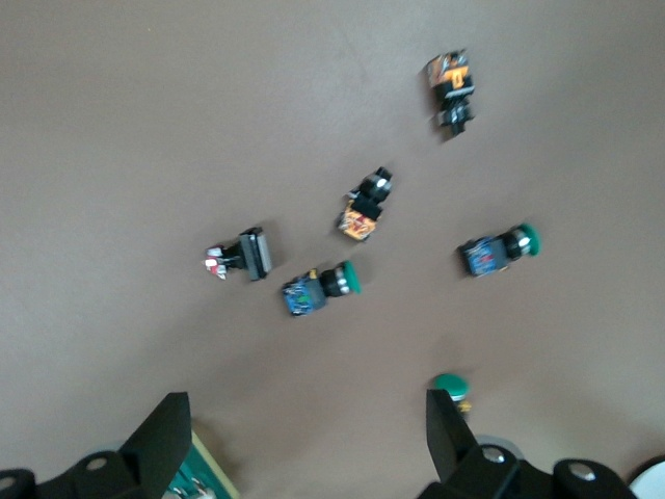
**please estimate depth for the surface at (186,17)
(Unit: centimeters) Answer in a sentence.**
The z-distance from the camera to the surface at (186,17) is 37.9 cm.

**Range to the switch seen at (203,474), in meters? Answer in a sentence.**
The switch seen at (203,474) appears at a camera distance of 0.440 m.

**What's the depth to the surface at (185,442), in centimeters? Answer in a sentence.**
The distance from the camera to the surface at (185,442) is 14.5 cm.

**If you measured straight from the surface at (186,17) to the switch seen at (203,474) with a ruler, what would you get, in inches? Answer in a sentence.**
The vector from the surface at (186,17) to the switch seen at (203,474) has a length of 18.6 in.

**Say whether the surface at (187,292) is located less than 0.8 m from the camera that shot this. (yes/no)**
yes

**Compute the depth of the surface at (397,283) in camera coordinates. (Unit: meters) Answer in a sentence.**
The surface at (397,283) lies at roughly 0.453 m from the camera.

